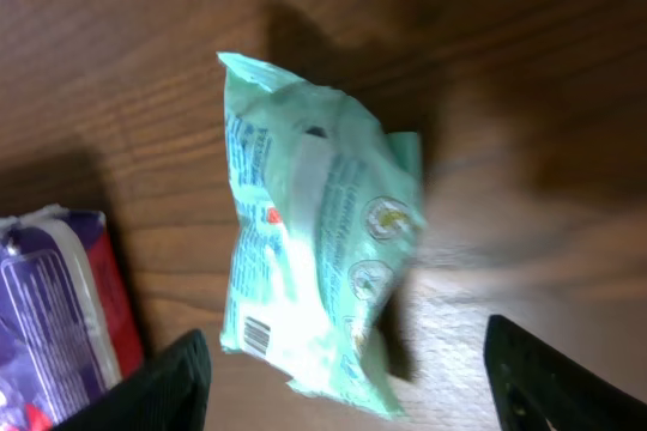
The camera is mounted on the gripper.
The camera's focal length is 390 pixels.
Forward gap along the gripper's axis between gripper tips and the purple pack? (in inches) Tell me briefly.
About 2.2 in.
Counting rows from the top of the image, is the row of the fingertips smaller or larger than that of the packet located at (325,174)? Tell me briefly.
The row number is larger for the fingertips.
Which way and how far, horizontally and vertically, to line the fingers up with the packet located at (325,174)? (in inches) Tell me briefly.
Shift 0.1 in left and 1.5 in up.
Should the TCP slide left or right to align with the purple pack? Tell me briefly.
Should be left.
